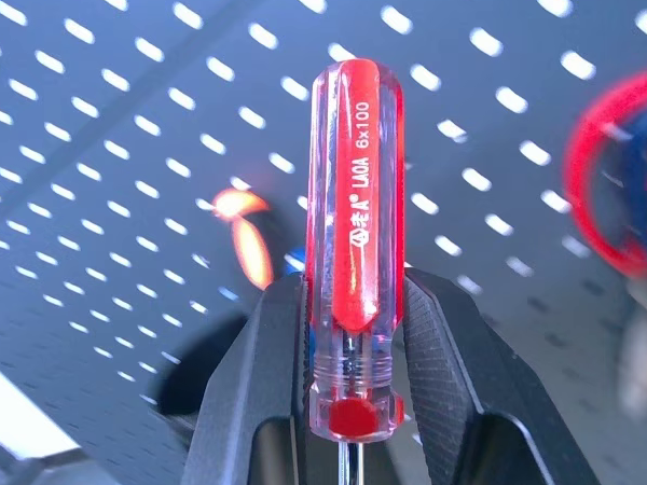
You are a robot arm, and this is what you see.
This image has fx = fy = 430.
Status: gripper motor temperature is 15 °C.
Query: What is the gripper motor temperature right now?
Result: 15 °C
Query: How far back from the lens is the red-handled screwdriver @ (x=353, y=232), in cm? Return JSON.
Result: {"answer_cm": 9.3}
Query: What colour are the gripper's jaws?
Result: The gripper's jaws are black.
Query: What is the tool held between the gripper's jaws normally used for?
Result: Turning screws
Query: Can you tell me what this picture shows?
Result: A screwdriver with a clear and red handle is between two dark gripper jaws, in front of a grey panel full of slots with some blurry colourful objects behind.
